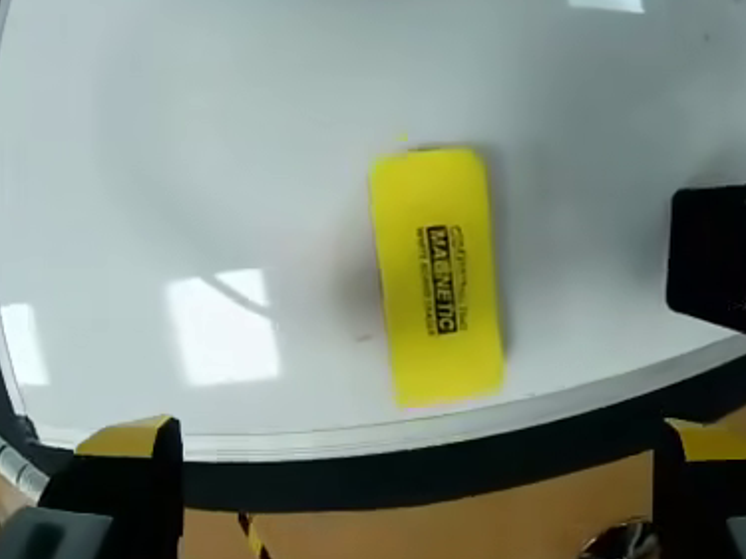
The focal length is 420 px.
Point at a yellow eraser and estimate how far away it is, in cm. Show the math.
Location: (428, 195)
Endpoints: (423, 152), (452, 401)
Span in the image = sqrt((452 - 423)^2 + (401 - 152)^2) = 251 px
True span: about 10.9 cm
Distance = focal length * true span / span in the image = 420 * 10.9 / 251 = 18.2 cm
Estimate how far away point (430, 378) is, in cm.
17.7
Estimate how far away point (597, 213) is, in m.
0.207
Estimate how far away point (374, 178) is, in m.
0.172
